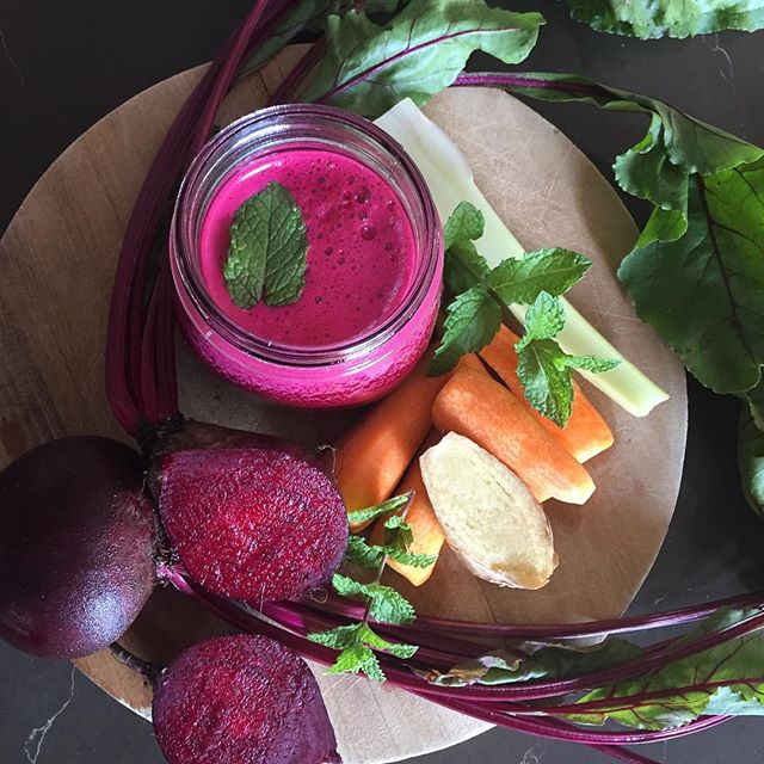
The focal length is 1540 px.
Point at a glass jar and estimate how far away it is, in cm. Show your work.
Location: (287, 359)
Edge pixels: (277, 106), (332, 405)
Size in pixels = sqrt((332 - 277)^2 + (405 - 106)^2) = 304 px
Physical size ≈ 9.7 cm
Depth = focal length * physical size / size in pixels = 1540 * 9.7 / 304 = 49.1 cm
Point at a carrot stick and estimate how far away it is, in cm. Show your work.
Location: (386, 441)
Edge pixels: (345, 505), (430, 355)
Size in pixels = sqrt((430 - 345)^2 + (505 - 355)^2) = 172 px
Physical size ≈ 5.9 cm
Depth = focal length * physical size / size in pixels = 1540 * 5.9 / 172 = 52.8 cm
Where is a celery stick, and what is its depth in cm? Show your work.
Location: (503, 246)
Edge pixels: (390, 110), (646, 413)
Size in pixels = sqrt((646 - 390)^2 + (413 - 110)^2) = 397 px
Physical size ≈ 13.9 cm
Depth = focal length * physical size / size in pixels = 1540 * 13.9 / 397 = 53.9 cm
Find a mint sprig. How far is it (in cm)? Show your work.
Location: (494, 305)
Edge pixels: (449, 219), (571, 407)
Size in pixels = sqrt((571 - 449)^2 + (407 - 219)^2) = 224 px
Physical size ≈ 7.4 cm
Depth = focal length * physical size / size in pixels = 1540 * 7.4 / 224 = 50.9 cm
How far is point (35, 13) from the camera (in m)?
0.60
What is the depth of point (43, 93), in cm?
59.6
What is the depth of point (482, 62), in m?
0.59
